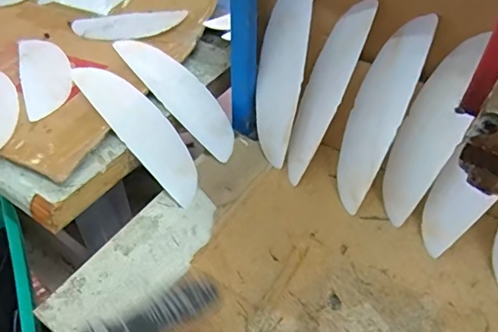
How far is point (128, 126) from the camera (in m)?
0.620
